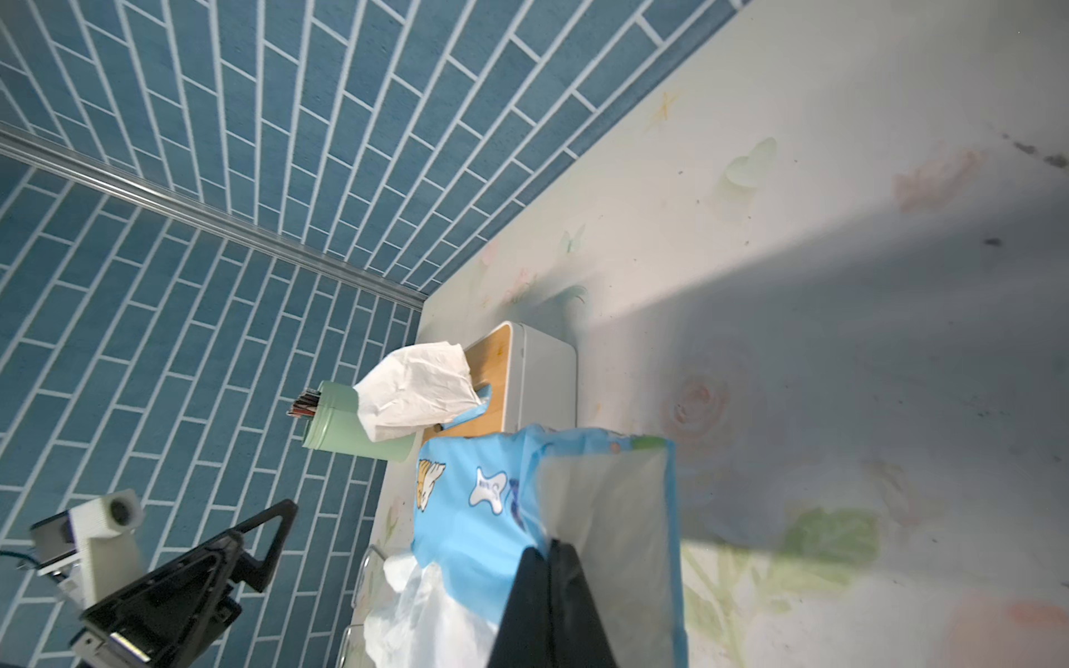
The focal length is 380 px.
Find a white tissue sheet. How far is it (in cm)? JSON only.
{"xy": [417, 391], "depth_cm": 33.2}
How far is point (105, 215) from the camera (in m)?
0.641
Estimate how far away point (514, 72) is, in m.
0.429
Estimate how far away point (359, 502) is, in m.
0.782
